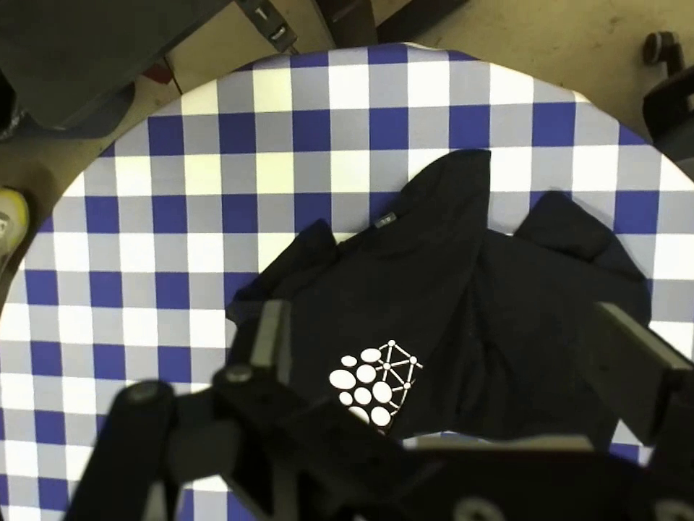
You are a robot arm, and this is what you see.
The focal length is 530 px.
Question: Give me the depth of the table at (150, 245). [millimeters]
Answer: It's roughly 595 mm from the lens.

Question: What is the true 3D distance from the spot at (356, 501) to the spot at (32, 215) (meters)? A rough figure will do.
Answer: Close to 1.49 m.

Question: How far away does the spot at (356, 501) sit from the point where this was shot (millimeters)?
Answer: 82 mm, roughly.

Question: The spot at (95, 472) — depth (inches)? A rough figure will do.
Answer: About 3 in.

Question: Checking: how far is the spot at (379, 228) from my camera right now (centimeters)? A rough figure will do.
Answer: Approximately 53 cm.

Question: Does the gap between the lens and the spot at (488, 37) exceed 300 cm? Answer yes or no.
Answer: no

